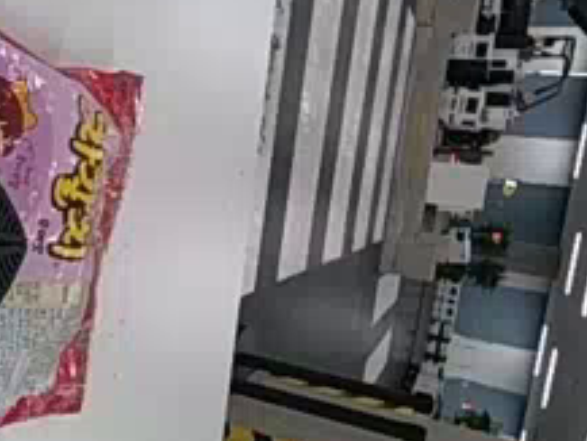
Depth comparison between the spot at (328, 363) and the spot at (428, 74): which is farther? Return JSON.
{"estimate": "spot at (428, 74)"}
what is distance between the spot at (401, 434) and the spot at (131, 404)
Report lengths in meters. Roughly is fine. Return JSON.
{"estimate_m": 1.9}
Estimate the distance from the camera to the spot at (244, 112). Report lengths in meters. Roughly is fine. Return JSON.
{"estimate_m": 0.5}
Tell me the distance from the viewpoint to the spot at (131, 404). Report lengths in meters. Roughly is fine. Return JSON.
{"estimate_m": 0.4}
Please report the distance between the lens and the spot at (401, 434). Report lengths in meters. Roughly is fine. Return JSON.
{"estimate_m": 2.1}
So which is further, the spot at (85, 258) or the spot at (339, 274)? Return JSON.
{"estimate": "spot at (339, 274)"}
